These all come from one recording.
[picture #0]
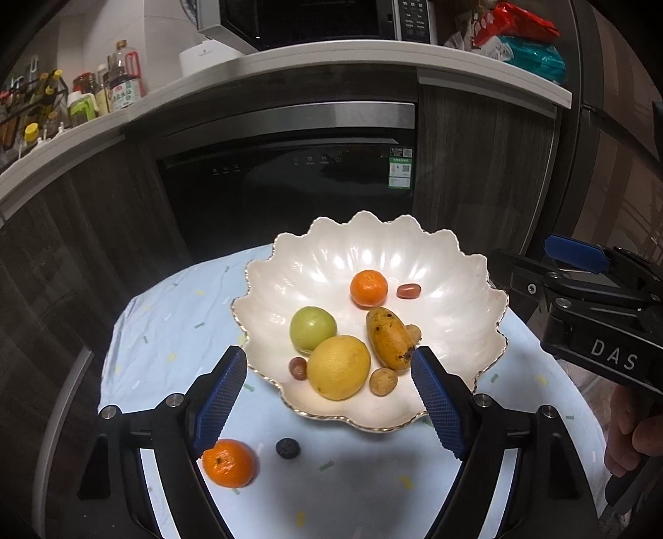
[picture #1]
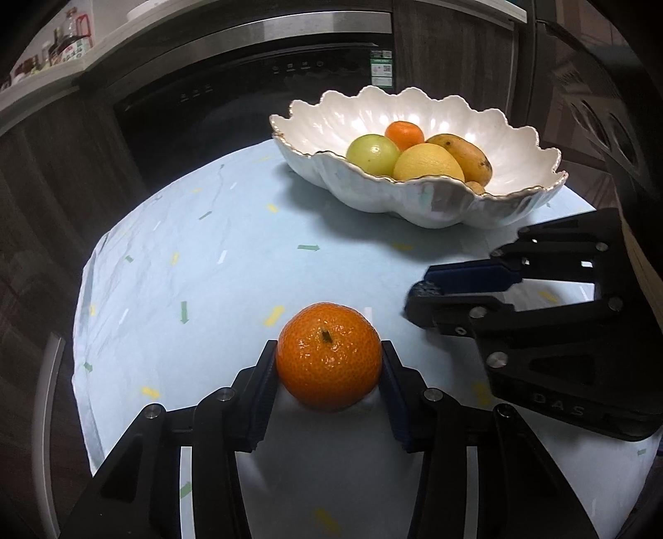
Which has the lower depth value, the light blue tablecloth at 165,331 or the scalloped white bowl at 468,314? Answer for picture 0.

Looks like the scalloped white bowl.

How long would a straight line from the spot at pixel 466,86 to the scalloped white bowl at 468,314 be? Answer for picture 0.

Around 15.5 inches.

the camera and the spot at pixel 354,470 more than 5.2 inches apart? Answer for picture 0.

yes

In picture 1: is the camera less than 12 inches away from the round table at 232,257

yes

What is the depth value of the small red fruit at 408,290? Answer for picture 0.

The depth is 11.9 inches.

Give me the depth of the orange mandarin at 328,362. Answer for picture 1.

3.5 inches or so.

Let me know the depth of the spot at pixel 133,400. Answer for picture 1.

It's about 4.3 inches away.

